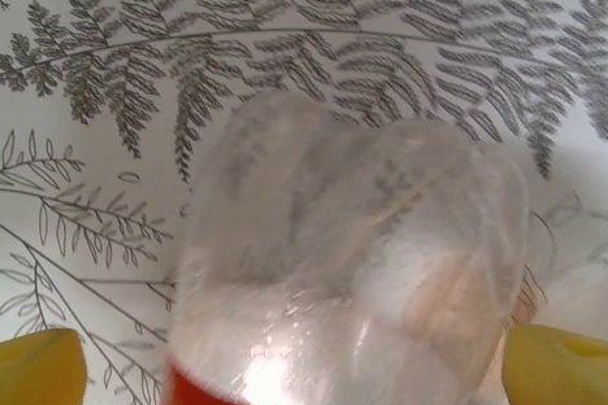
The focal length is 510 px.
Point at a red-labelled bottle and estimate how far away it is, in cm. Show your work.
Position in the image: (344, 269)
Edges: (178, 278), (504, 325)
Apparent size = √((504 − 178)² + (325 − 278)²) = 329 px
Physical size ≈ 8.4 cm
Distance = focal length × physical size / apparent size = 510 × 8.4 / 329 = 13.0 cm
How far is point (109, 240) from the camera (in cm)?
12.4
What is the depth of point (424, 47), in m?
0.126
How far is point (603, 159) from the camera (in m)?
0.131
